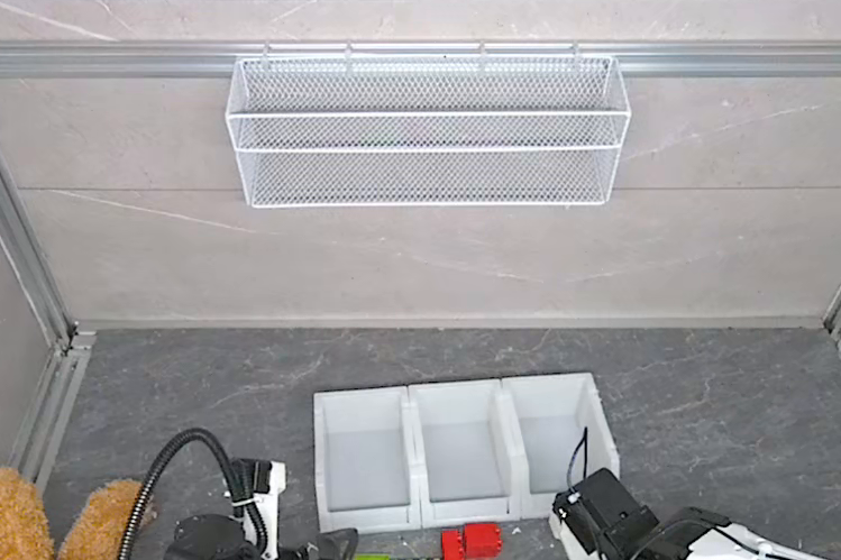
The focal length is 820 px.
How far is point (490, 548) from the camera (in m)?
0.977
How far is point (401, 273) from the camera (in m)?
1.196
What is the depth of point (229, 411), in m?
1.133
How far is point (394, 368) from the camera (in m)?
1.186
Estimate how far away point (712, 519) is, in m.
0.661
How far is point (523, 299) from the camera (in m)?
1.233
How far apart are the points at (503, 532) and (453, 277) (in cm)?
39.5
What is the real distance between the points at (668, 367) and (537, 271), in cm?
23.6
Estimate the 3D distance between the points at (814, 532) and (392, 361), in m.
0.598
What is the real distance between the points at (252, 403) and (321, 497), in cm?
23.6
